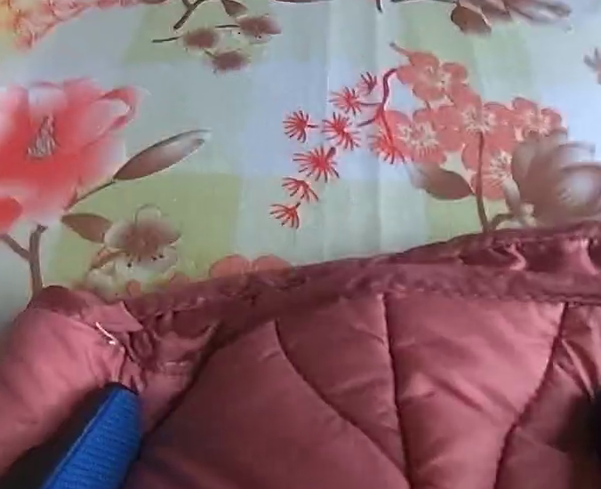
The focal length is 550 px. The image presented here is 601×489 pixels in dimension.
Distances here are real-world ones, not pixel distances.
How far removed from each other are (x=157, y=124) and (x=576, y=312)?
0.500 feet

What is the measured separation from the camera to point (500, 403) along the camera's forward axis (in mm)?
105

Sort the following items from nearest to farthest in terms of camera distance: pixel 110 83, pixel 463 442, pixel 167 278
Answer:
pixel 463 442 → pixel 167 278 → pixel 110 83

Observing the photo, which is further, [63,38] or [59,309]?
[63,38]

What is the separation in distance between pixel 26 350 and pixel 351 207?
0.107 meters

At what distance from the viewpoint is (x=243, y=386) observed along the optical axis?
11.3cm

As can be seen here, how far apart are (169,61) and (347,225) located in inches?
4.20

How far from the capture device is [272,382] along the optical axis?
11.2cm

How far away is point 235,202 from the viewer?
174mm

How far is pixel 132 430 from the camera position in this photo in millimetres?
110

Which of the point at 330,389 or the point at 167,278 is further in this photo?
the point at 167,278

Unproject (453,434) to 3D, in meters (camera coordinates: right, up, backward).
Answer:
(0.029, -0.038, -0.099)

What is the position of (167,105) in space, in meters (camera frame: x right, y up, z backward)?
(-0.051, 0.052, -0.198)

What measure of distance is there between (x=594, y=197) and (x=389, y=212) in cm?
7.8

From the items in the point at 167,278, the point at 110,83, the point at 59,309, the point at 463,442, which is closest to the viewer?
the point at 463,442

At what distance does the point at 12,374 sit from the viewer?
10.7 cm

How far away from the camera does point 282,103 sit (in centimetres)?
19.9

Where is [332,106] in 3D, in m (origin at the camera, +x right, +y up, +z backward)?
(0.012, 0.052, -0.199)

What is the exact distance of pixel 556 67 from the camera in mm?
219

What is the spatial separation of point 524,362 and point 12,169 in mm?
176

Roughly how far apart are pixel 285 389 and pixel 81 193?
0.351 feet

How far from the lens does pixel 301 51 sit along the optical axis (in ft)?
0.710
